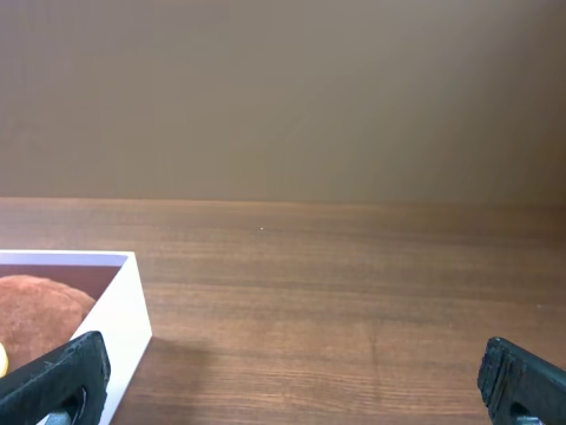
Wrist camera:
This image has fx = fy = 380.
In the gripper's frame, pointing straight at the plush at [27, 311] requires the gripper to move down.
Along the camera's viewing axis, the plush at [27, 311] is 26.6 centimeters out.
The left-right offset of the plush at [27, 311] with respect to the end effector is 19.3 centimeters to the left.
